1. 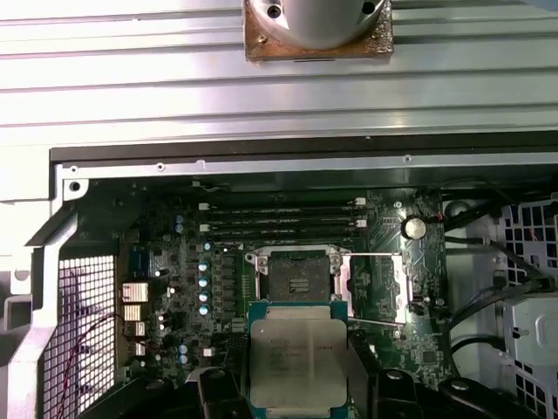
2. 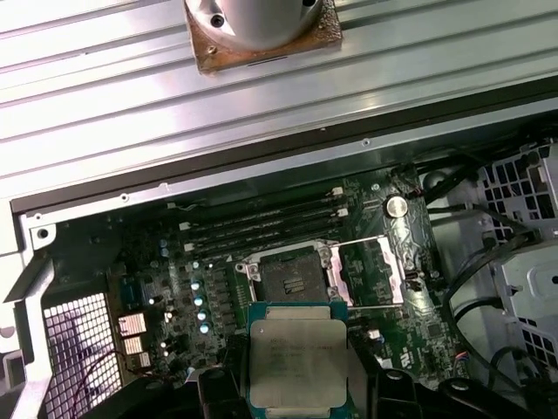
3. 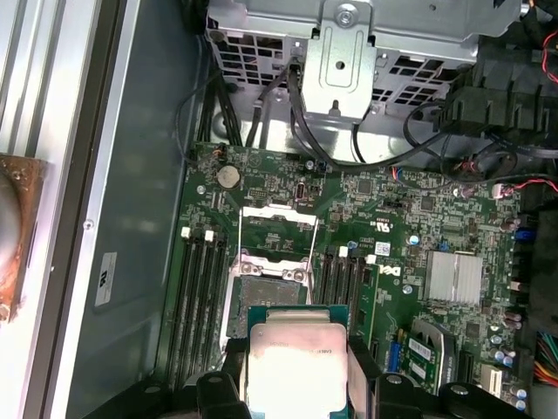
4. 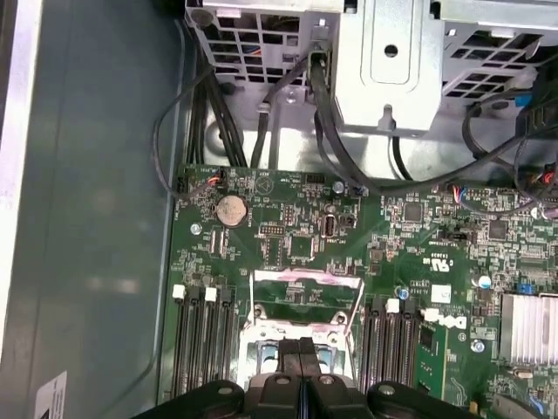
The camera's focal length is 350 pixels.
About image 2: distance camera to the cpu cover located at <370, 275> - 0.332 m
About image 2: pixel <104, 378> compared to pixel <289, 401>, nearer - Pixel <289, 401>
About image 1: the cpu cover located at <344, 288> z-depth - 0.323 m
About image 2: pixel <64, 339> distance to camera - 0.238 m
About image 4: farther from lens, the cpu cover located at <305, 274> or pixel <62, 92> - The cpu cover located at <305, 274>
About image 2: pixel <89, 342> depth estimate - 0.264 m
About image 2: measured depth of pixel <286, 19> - 0.328 m
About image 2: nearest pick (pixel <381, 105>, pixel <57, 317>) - Pixel <57, 317>
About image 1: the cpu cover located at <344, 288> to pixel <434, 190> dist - 0.129 m
